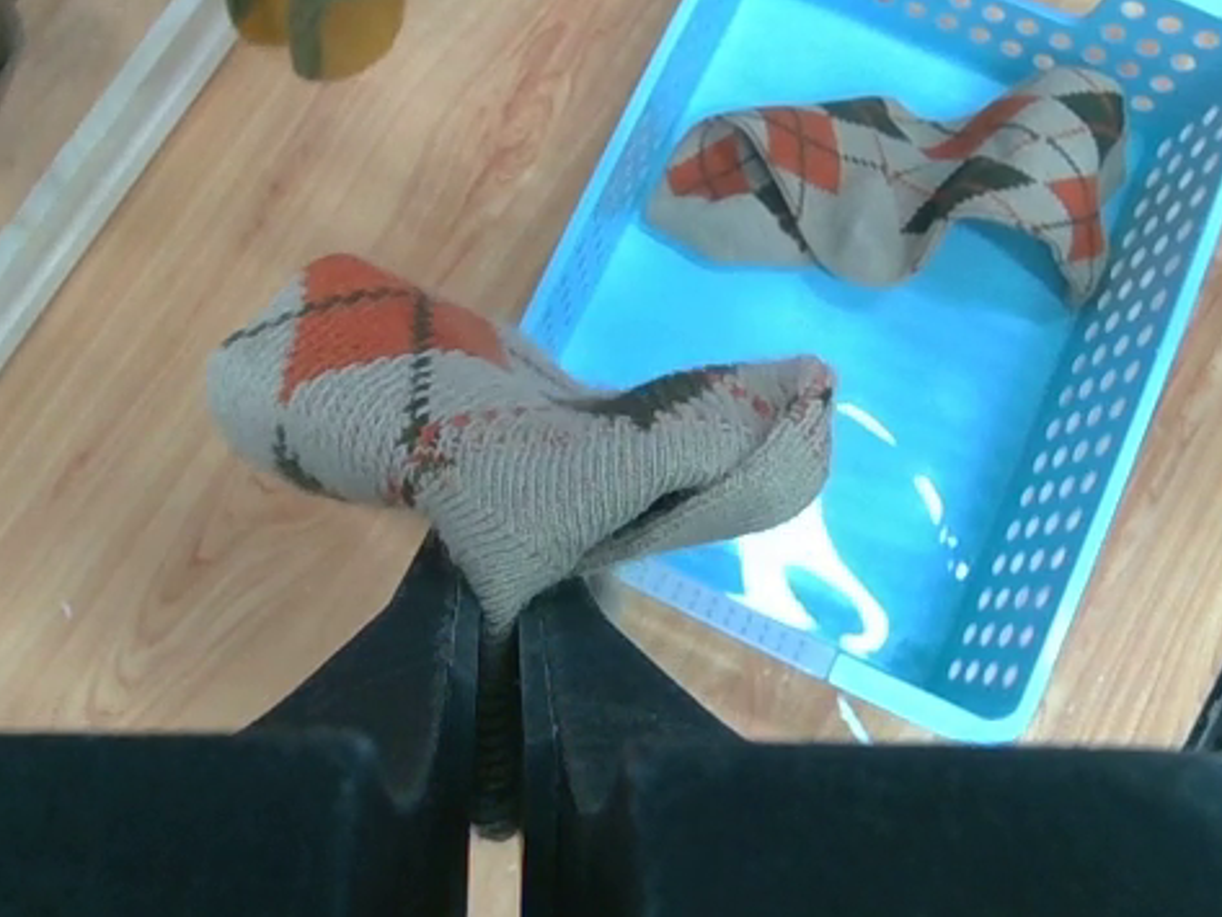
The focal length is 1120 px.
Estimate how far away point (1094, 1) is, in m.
0.470
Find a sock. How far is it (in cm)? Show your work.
Position in the image: (386, 396)
Endpoints: (210, 398), (777, 523)
Size in the image = √((777 - 210)² + (523 - 398)²) = 581 px
Actual size ≈ 6.8 cm
Distance = focal length × actual size / size in the image = 1120 × 6.8 / 581 = 13.1 cm
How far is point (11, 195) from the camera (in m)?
0.502
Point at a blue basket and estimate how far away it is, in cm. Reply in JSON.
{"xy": [910, 590], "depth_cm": 44.9}
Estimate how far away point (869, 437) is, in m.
0.463
